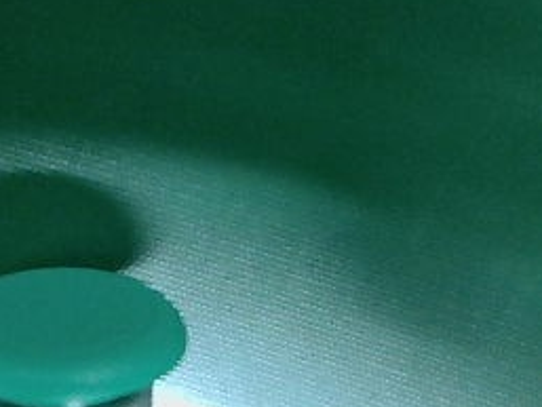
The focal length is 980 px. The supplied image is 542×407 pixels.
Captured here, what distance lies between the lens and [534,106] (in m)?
0.17

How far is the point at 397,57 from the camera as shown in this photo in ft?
0.55

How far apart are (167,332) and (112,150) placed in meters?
0.03

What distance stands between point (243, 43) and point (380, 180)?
3.4 cm

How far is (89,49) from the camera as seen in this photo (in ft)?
0.52

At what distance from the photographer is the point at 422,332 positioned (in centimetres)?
18.0

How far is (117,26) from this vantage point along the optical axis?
158 millimetres

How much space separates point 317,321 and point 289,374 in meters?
0.01

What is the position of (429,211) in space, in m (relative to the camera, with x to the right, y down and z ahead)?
(0.027, 0.001, 0.175)

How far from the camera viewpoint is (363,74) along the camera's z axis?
0.550 feet

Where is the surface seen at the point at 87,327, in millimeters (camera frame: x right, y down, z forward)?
(-29, 20, 153)

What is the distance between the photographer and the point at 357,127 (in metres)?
0.17

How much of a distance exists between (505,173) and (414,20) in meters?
0.03

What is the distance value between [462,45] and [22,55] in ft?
0.24

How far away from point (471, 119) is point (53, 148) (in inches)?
2.82

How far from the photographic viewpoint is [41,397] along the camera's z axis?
146 millimetres

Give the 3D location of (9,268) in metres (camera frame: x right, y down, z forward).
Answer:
(-0.044, 0.011, 0.164)

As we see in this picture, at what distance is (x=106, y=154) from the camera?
0.16 m
